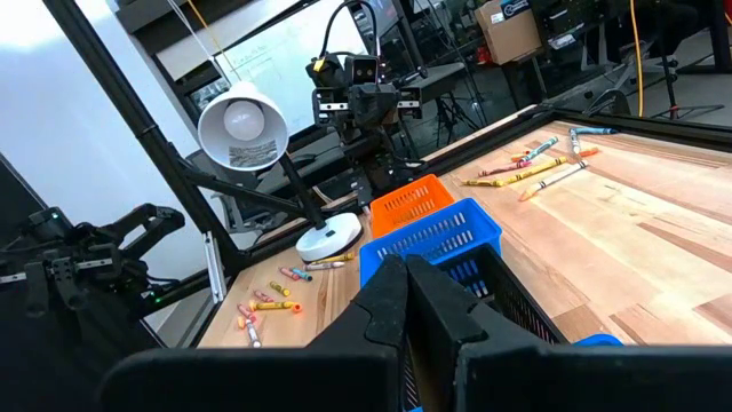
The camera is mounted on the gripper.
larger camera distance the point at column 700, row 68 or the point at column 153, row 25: The point at column 153, row 25.
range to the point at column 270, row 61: 3.1 m.
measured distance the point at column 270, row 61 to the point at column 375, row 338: 3.4 m.
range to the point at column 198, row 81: 3.5 m.
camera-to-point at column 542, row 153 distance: 0.6 m.
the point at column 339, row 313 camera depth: 0.5 m.
